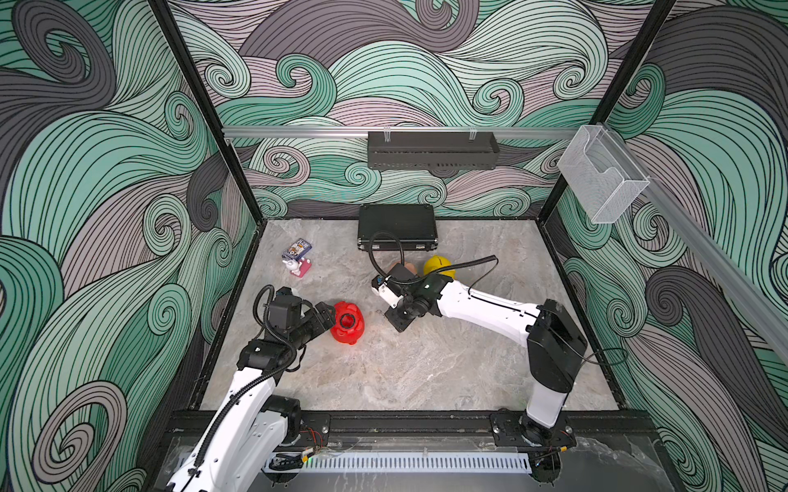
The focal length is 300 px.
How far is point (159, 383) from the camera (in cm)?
73.7
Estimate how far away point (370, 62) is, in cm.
83.1
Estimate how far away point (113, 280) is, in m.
0.61
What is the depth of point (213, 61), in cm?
82.6
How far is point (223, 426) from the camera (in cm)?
45.6
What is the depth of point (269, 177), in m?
1.14
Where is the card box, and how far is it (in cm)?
(300, 247), 112.2 cm
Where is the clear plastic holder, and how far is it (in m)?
(600, 174), 0.806 m
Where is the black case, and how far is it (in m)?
(395, 227), 1.145 m
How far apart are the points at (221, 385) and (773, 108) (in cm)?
133.5
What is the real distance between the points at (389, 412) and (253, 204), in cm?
90.9
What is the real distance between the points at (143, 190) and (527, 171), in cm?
117.9
